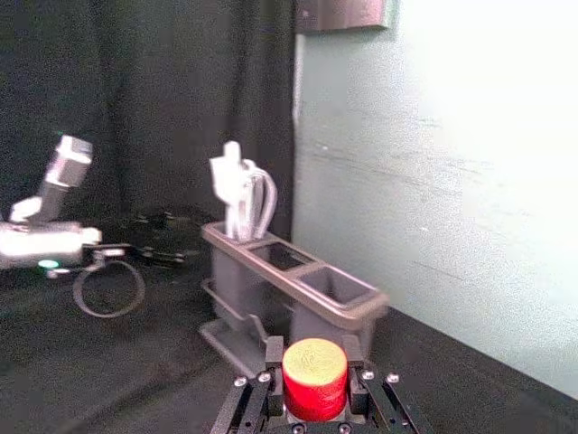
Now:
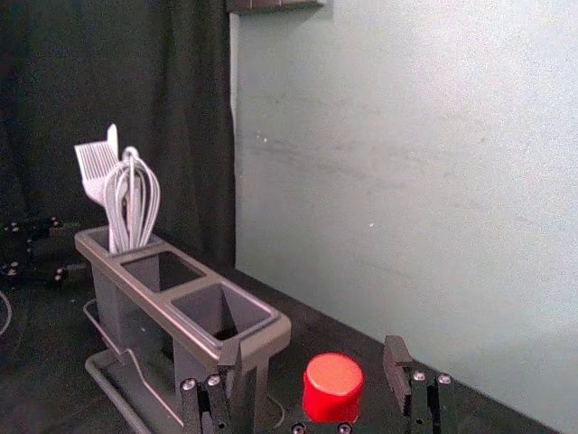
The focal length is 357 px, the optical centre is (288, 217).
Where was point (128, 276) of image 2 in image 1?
[258, 258]
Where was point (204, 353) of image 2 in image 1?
[332, 312]
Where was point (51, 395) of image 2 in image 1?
[179, 351]
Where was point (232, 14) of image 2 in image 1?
[299, 35]
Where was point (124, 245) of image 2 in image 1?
[243, 236]
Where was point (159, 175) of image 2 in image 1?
hidden
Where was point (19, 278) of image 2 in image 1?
[152, 259]
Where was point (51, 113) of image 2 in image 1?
[145, 124]
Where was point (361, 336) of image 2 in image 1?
[420, 324]
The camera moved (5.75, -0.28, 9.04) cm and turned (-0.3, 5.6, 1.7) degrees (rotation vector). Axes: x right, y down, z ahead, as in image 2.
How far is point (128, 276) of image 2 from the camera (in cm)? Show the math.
Same point in image 1: (258, 258)
Lens distortion: small
Corrected for the turn = (258, 258) rotated by (0.3, -5.6, -1.7) degrees = (224, 258)
Parallax in x = 224 - 128 = 96 px
Pixels from centre = 224 - 288 = -64 px
Depth = (focal length * move right - pixels from centre * move ahead) / parallax = (357 * 5.75 - (-64) * 9.04) / 96 = (2052.75 - (-578.56)) / 96 = 2631.31 / 96 = 27.4 cm
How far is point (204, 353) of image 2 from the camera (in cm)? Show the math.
Same point in image 1: (332, 312)
Lens distortion: small
Corrected for the turn = (332, 312) rotated by (0.3, -5.6, -1.7) degrees = (300, 308)
Parallax in x = 300 - 204 = 96 px
Pixels from centre = 300 - 288 = 12 px
Depth = (focal length * move right - pixels from centre * move ahead) / parallax = (357 * 5.75 - 12 * 9.04) / 96 = (2052.75 - 108.48) / 96 = 1944.27 / 96 = 20.3 cm
